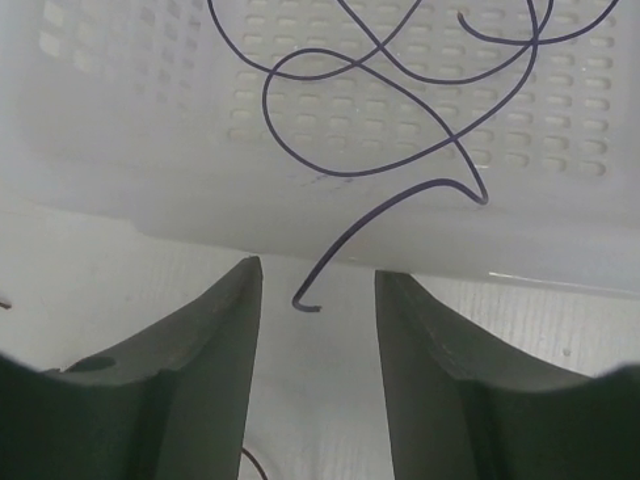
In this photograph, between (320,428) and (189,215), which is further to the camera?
(320,428)

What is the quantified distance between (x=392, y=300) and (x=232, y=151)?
6.12 inches

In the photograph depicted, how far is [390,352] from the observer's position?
0.12 m

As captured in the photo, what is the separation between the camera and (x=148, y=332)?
3.62 inches

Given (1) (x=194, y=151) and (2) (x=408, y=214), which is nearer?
(2) (x=408, y=214)

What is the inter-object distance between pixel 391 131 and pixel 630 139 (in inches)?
3.97

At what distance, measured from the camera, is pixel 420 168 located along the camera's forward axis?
0.755 ft

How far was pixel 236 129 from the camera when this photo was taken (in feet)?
0.80

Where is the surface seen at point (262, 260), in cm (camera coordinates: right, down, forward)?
(-2.7, 0.9, 23.9)

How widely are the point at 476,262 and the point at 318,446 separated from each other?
0.450ft

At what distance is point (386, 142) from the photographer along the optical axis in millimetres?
232

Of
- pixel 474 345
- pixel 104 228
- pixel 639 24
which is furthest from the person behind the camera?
pixel 104 228

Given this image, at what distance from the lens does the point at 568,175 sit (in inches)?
8.65

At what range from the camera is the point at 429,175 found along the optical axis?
229 mm

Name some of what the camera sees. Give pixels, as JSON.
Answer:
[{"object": "purple wire", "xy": [396, 66]}]

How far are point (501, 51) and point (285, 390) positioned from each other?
0.18m

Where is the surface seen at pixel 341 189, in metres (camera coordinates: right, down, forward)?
(0.010, -0.023, 0.236)

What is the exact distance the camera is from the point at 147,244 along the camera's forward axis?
0.25 m
